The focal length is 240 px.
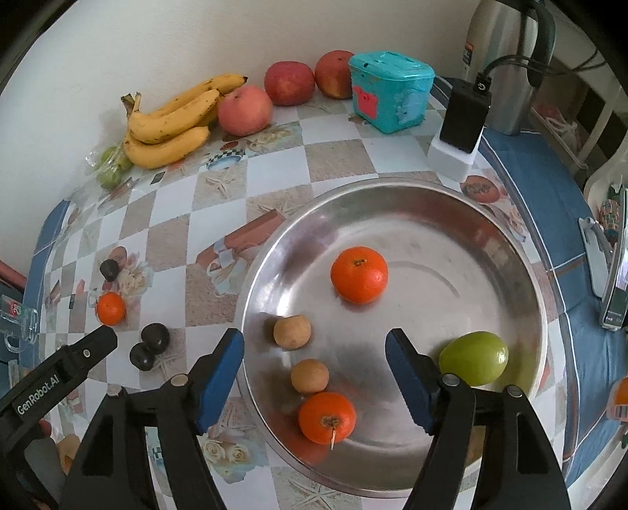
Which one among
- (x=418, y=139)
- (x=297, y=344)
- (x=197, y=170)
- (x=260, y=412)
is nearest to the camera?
(x=260, y=412)

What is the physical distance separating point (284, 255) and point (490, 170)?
25.5 cm

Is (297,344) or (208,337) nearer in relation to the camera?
(297,344)

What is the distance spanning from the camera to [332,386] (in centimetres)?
16.0

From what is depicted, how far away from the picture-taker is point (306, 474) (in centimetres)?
11.0

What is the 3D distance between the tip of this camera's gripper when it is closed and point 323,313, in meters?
0.052

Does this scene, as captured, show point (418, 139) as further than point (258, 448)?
Yes

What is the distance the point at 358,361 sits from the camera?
0.165 metres

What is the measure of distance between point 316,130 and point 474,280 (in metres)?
0.240

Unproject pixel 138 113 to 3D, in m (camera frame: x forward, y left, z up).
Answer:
(0.240, 0.271, 0.243)

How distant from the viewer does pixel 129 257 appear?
0.234 meters

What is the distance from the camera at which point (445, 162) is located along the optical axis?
20.2cm

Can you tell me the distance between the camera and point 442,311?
0.551 ft

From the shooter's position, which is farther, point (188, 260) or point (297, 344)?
point (188, 260)

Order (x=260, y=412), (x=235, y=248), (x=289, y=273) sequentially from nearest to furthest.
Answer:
1. (x=260, y=412)
2. (x=289, y=273)
3. (x=235, y=248)

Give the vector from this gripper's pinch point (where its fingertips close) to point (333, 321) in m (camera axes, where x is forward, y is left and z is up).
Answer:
(0.048, -0.015, -0.002)

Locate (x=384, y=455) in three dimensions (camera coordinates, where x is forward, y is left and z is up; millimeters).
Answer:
(130, -51, -133)

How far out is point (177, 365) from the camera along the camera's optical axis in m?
0.181

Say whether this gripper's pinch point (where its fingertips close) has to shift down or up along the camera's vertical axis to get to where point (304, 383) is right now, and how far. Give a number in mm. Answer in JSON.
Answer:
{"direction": "down", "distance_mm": 38}

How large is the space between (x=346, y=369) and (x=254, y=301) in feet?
0.269

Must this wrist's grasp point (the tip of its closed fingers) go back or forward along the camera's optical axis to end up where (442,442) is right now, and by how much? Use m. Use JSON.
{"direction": "back", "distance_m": 0.086}

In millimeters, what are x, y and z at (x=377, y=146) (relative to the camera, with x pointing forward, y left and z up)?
(238, -72, 137)

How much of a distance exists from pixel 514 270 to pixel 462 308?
0.057 m

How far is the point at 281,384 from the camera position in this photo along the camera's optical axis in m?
0.157

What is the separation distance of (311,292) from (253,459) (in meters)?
0.147

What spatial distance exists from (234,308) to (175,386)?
0.425ft

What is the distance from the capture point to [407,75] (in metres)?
0.168
